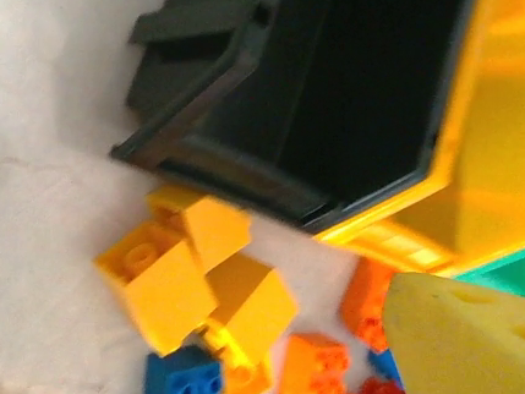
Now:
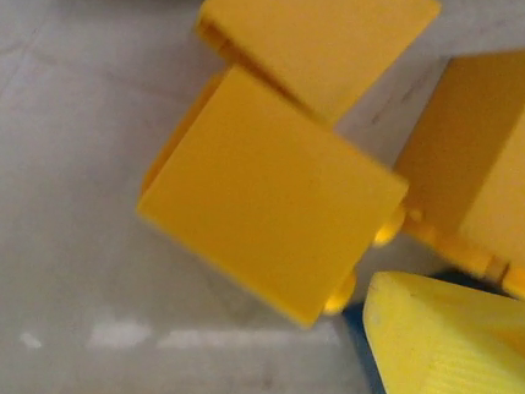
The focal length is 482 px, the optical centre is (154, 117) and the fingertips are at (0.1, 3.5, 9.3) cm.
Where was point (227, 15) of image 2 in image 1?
[191, 218]
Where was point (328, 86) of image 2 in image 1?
[209, 255]
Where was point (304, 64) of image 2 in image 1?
[208, 247]
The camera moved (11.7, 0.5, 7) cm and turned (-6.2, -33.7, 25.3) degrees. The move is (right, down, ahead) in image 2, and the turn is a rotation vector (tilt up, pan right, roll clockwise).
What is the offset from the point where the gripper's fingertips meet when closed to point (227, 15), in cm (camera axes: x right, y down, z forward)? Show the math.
In image 1: (191, 218)
Lens distortion: small
Corrected for the turn = (191, 218) rotated by (6.2, 33.7, -25.3) degrees = (561, 79)
Shift in x = 561 − 227 = 334 px
Pixels from centre = 561 − 154 = 407 px
Depth = (focal length × move right − pixels from centre × move ahead) ÷ shift = (482 × 11.7 − 407 × 7) ÷ 334 = (5639.4 − 2849) ÷ 334 = 2790.4 ÷ 334 = 8.4 cm
Right of the camera = (x − centre x) × depth ÷ focal length = (227 − 154) × 8.4 ÷ 482 = 1.3 cm
Down from the camera = (y − centre y) × depth ÷ focal length = (15 − 117) × 8.4 ÷ 482 = -1.8 cm
Offset = (right, down, depth) − fingertips = (1.3, -1.8, 8.4) − (0.1, 3.5, 9.3) = (1.2, -5.3, -0.9) cm
Would closing now pinch that exact spot? no
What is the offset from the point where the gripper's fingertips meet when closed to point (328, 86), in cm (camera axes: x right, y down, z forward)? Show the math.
In image 1: (209, 255)
Lens distortion: small
Corrected for the turn = (209, 255) rotated by (6.2, 33.7, -25.3) degrees = (612, 113)
Shift in x = 612 − 328 = 284 px
Pixels from centre = 612 − 154 = 458 px
Depth = (focal length × move right − pixels from centre × move ahead) ÷ shift = (482 × 11.7 − 458 × 7) ÷ 284 = (5639.4 − 3206) ÷ 284 = 2433.4 ÷ 284 = 8.6 cm
Right of the camera = (x − centre x) × depth ÷ focal length = (328 − 154) × 8.6 ÷ 482 = 3.1 cm
Down from the camera = (y − centre y) × depth ÷ focal length = (86 − 117) × 8.6 ÷ 482 = -0.6 cm
Offset = (right, down, depth) − fingertips = (3.1, -0.6, 8.6) − (0.1, 3.5, 9.3) = (3.0, -4.1, -0.7) cm
Would closing now pinch that exact spot? no
